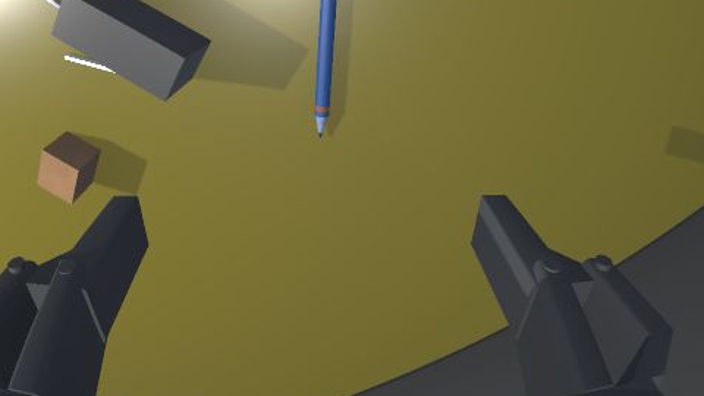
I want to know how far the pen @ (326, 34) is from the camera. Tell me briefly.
Approximately 26.2 centimetres.
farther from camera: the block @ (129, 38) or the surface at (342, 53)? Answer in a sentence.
The farther one is the surface at (342, 53).
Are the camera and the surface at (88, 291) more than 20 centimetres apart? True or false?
False
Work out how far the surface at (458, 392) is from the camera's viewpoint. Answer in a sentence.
That's 41.7 centimetres.
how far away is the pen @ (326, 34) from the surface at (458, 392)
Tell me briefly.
Approximately 35.0 centimetres.
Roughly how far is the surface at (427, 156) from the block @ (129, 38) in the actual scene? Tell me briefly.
Roughly 20.7 centimetres in a straight line.
